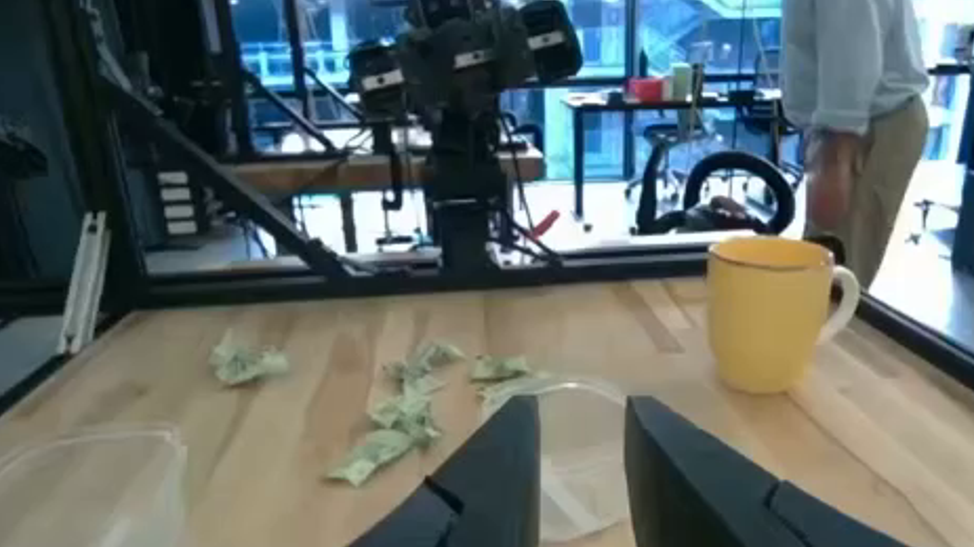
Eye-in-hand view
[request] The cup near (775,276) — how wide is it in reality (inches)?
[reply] Approximately 4.4 inches.
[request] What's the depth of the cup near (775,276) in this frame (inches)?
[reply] Approximately 18.1 inches.
